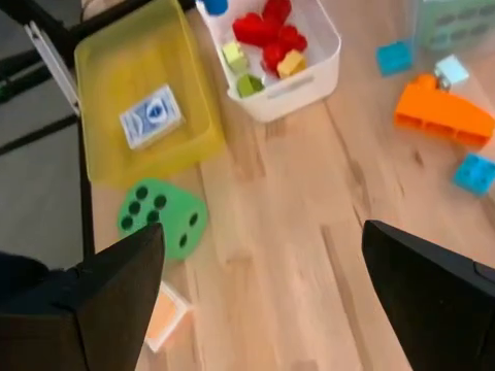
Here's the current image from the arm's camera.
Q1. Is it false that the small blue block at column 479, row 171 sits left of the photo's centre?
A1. Yes.

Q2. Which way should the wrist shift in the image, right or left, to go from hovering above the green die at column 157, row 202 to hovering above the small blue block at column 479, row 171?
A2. Right.

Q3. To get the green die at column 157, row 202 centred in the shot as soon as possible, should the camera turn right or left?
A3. Left.

